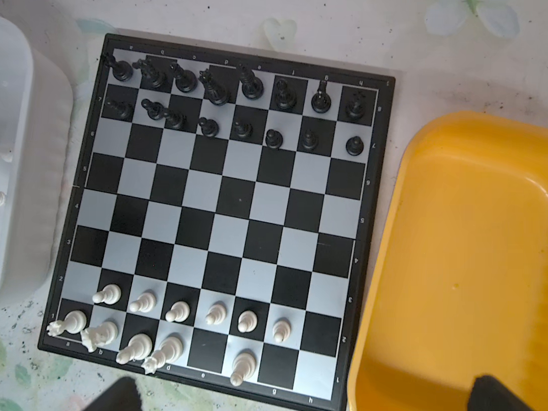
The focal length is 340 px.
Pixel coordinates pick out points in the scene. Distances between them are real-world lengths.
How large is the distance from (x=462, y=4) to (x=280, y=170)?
23.3 cm

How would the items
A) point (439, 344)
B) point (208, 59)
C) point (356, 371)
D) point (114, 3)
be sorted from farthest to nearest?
1. point (114, 3)
2. point (208, 59)
3. point (439, 344)
4. point (356, 371)

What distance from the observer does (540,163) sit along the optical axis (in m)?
0.264

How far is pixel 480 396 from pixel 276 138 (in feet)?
0.813

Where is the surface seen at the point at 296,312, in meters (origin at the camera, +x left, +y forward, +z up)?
(-0.022, 0.296, -0.087)

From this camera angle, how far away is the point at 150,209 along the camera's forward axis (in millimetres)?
324

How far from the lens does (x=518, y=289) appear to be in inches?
11.01

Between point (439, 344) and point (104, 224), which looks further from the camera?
point (104, 224)

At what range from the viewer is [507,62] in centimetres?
29.9

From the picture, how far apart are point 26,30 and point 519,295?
541 mm

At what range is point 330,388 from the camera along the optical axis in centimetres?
28.7

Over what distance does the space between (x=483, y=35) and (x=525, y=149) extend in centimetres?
12.2

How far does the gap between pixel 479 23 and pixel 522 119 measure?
3.77 inches

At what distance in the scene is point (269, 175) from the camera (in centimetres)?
30.9

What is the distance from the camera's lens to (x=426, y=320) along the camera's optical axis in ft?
0.951

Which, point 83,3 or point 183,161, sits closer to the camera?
point 183,161

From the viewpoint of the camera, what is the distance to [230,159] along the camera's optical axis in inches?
12.44

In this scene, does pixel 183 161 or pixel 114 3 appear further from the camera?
pixel 114 3

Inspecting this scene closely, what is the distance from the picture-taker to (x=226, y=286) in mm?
307

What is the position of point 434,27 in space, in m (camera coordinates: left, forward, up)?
(-0.157, 0.312, 0.160)

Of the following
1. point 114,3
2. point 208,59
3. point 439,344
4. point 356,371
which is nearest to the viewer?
point 356,371

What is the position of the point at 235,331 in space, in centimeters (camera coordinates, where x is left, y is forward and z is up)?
(3.2, 30.3, -10.3)

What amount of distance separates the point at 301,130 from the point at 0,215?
0.308 m
